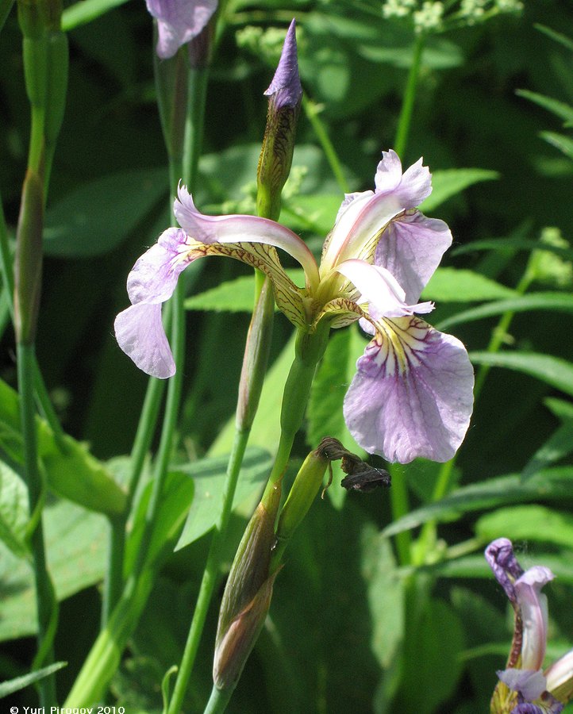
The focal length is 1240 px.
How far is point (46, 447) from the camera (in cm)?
35.6
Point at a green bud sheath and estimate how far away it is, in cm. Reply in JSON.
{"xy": [28, 259], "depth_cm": 32.3}
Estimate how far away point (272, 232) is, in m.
0.272
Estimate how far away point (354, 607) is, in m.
0.478
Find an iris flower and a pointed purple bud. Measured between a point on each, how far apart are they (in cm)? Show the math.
Iris flower: pixel (337, 293), depth ~ 28.2 cm
Pointed purple bud: pixel (278, 129), depth ~ 27.9 cm
Gap in the image plane ~ 3.9 cm
Depth gap = 28.2 - 27.9 = 0.3 cm
Total distance = sqrt(gap in the image plane**2 + depth gap**2) = sqrt(3.9**2 + 0.3**2) = 3.9 cm
